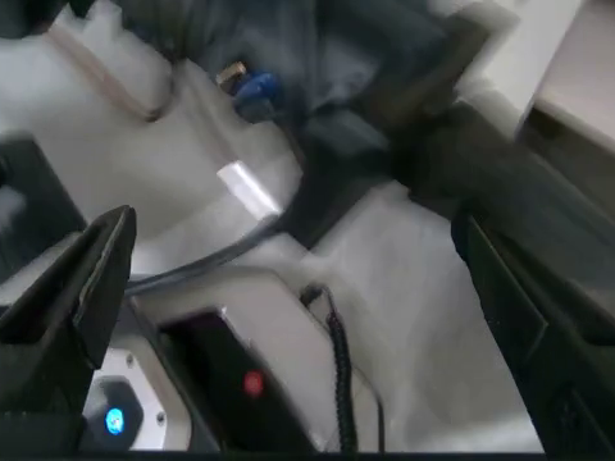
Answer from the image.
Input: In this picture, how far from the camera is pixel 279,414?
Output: 555 mm
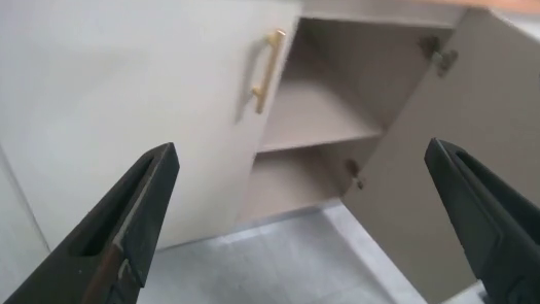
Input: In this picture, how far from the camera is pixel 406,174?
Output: 863 mm
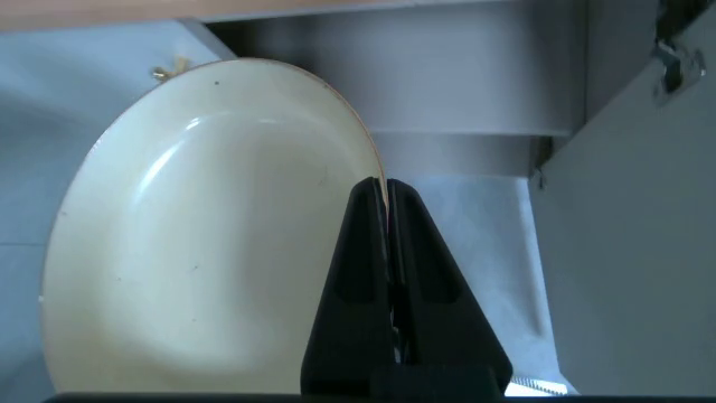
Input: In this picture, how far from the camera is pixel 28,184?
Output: 599 mm
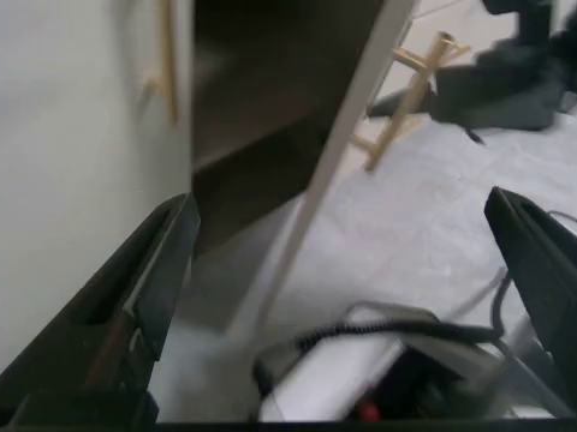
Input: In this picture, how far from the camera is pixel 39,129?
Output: 346 mm
